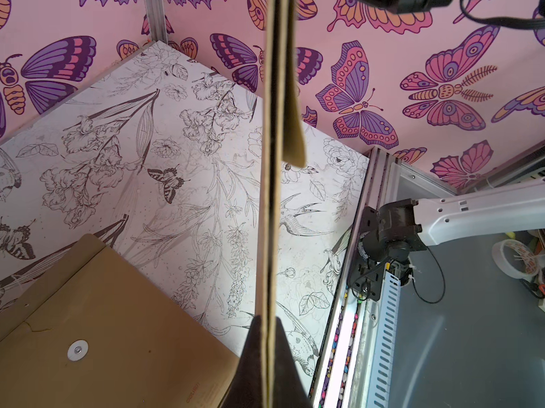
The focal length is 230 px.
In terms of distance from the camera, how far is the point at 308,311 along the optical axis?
444mm

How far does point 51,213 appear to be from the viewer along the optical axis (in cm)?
40.1

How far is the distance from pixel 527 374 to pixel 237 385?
0.748 m

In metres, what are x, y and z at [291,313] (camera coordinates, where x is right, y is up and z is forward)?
(0.034, -0.192, 0.435)

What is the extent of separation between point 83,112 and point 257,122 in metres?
0.400

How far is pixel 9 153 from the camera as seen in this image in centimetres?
42.6

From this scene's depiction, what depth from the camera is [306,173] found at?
1.926 feet

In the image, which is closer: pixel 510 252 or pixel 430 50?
pixel 430 50

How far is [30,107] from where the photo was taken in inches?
18.58

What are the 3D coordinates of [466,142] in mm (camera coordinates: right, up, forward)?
(478, 142, 577)

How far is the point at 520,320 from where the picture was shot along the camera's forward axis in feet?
1.797

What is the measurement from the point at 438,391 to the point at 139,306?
555 millimetres

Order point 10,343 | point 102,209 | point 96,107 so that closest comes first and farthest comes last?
point 10,343 → point 102,209 → point 96,107

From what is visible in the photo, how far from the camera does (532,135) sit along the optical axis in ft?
1.690

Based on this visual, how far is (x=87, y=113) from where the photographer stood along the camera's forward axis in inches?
19.84

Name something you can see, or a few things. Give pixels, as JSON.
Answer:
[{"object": "bag", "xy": [271, 176]}]

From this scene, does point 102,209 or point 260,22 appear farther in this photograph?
point 260,22

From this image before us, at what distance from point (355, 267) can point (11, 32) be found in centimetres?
77.0
